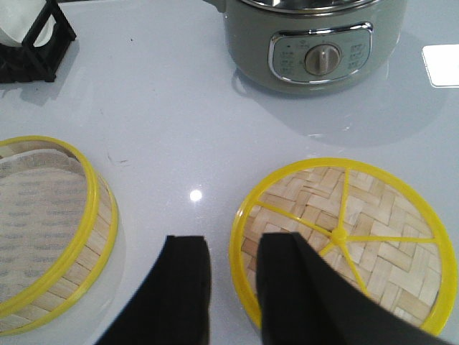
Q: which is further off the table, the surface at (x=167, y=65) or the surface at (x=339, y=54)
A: The surface at (x=339, y=54).
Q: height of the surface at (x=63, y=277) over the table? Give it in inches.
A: About 1.9 inches.
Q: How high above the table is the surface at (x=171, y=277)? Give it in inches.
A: About 11.4 inches.
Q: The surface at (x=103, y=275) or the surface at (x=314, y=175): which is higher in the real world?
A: The surface at (x=314, y=175).
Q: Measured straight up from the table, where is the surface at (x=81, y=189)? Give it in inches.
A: About 1.3 inches.
